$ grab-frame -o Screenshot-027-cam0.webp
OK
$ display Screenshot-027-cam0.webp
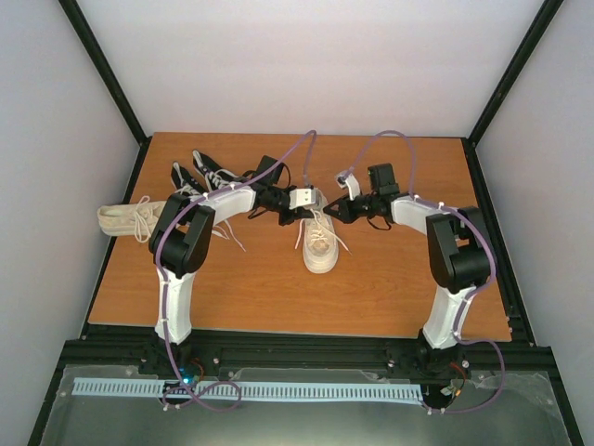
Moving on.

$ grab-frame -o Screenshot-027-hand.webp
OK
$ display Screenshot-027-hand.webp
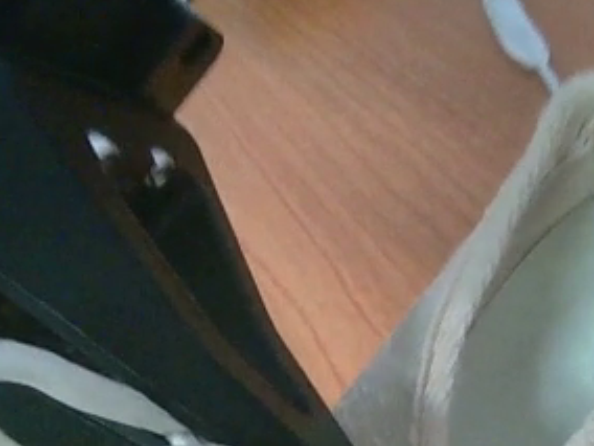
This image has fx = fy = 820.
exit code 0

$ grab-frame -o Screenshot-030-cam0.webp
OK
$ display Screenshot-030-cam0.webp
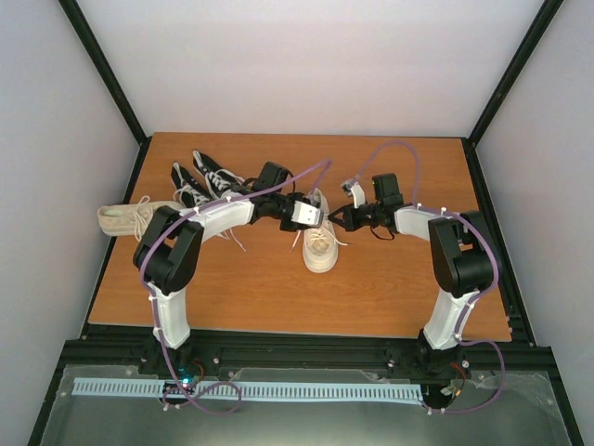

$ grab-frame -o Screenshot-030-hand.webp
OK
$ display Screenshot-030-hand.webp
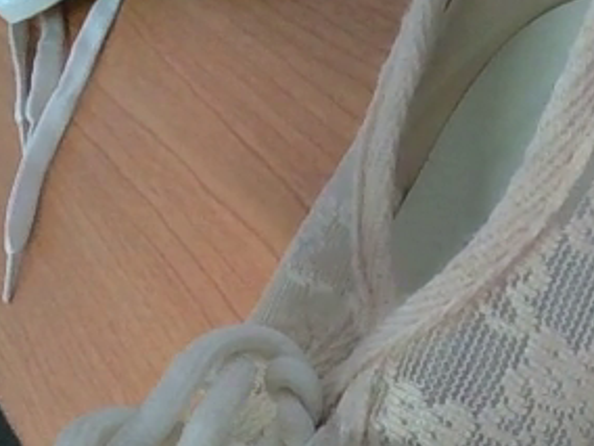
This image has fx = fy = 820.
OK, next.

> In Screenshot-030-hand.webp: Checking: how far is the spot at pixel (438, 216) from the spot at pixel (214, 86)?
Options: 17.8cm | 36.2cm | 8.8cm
17.8cm
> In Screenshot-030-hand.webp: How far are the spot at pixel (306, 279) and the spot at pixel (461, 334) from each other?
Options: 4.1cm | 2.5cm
4.1cm
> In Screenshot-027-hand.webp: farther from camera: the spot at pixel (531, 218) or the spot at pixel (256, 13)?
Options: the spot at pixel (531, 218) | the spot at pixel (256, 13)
the spot at pixel (256, 13)
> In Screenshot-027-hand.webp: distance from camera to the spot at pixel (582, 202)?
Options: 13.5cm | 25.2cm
13.5cm
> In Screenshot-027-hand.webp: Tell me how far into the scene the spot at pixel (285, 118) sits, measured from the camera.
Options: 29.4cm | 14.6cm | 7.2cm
29.4cm
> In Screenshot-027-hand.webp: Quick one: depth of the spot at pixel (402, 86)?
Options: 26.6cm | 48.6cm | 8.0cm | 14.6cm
26.6cm
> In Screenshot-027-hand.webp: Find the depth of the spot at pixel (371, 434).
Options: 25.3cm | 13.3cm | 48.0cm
13.3cm
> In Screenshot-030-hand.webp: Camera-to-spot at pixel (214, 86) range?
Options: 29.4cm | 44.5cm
29.4cm
